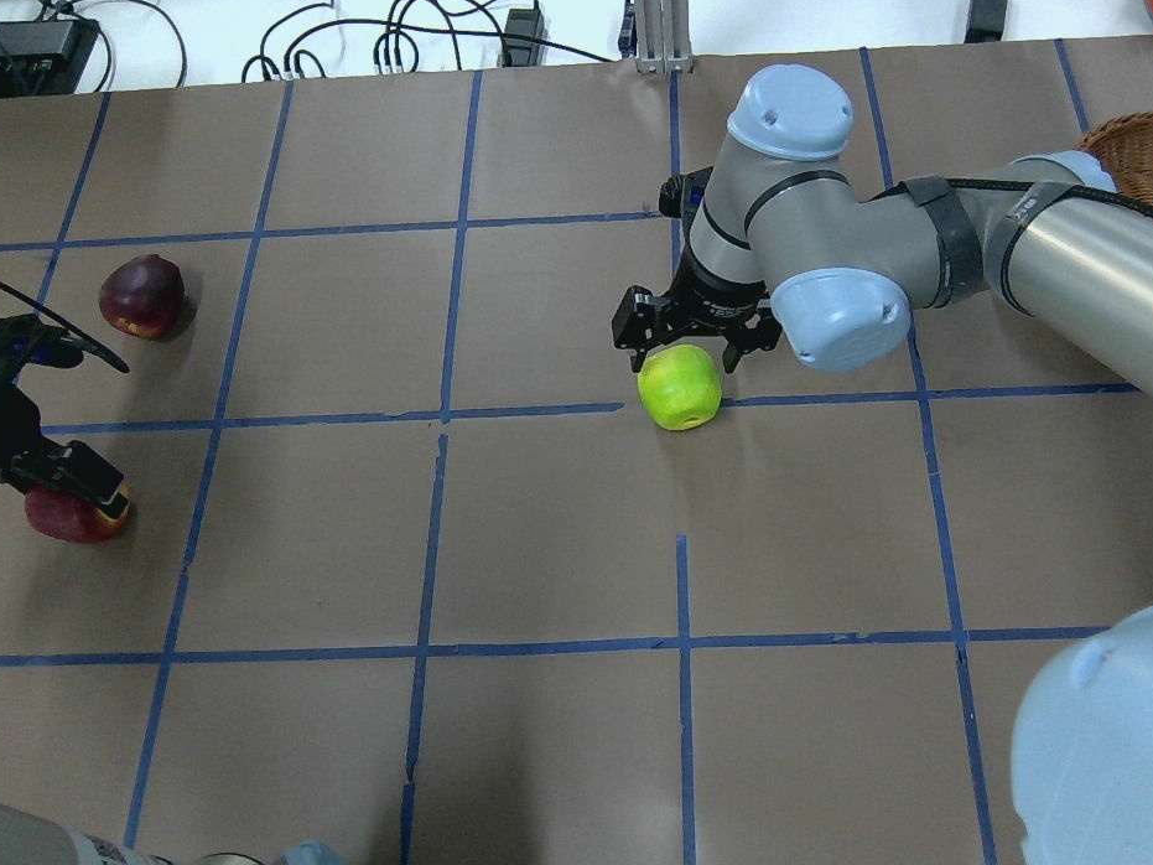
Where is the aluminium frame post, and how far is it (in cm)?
(660, 0), 97.3 cm
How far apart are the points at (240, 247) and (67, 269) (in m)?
0.202
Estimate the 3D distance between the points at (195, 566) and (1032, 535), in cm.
79.9
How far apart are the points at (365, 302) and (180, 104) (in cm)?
42.0
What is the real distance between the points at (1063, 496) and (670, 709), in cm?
42.3
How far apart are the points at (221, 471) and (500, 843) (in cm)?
46.1
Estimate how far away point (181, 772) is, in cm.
76.4
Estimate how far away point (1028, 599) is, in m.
0.782
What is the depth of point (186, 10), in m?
1.289
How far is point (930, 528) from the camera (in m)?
0.818
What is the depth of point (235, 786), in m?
0.755
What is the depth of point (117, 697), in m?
0.797
